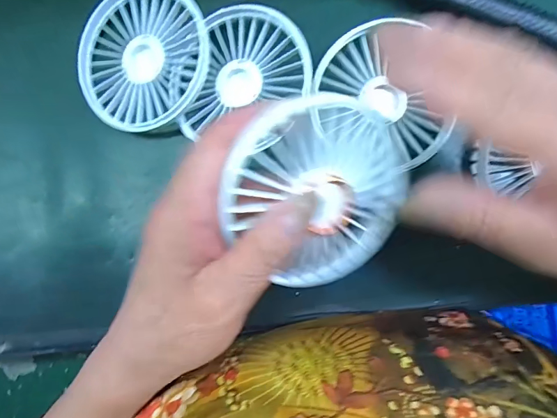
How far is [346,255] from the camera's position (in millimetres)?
205

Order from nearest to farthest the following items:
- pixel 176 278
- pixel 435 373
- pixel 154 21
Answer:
1. pixel 176 278
2. pixel 435 373
3. pixel 154 21

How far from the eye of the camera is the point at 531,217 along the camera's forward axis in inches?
6.84

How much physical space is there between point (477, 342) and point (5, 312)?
0.295 metres

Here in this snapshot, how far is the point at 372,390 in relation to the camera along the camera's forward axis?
18.5 centimetres

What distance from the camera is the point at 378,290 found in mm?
291

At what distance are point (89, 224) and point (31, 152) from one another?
62mm

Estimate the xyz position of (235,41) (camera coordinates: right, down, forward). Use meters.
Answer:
(-0.029, -0.105, 0.265)

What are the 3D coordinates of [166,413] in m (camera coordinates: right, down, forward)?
(-0.057, 0.104, 0.189)

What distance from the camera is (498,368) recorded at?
0.188 m

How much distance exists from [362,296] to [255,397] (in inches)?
5.15

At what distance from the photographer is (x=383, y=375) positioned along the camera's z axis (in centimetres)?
19.1

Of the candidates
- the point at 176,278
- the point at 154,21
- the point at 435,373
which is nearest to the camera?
the point at 176,278

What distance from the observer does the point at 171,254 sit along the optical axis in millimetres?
155

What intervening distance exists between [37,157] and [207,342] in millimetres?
193

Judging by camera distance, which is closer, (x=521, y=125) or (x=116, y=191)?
(x=521, y=125)

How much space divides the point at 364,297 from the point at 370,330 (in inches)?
2.66

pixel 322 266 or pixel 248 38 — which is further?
pixel 248 38

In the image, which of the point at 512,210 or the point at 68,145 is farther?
the point at 68,145

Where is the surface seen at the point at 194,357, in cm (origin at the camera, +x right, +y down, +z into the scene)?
(-3.5, 6.2, 15.8)

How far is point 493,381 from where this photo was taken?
0.602 ft

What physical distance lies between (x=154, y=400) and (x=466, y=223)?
6.76 inches

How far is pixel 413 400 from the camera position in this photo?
0.589 ft
